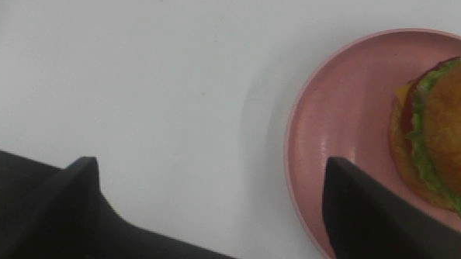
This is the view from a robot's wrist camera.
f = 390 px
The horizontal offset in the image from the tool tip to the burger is 5.9 inches right.
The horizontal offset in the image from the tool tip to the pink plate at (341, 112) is 4.3 inches right.
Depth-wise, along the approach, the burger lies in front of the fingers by 5.6 inches.
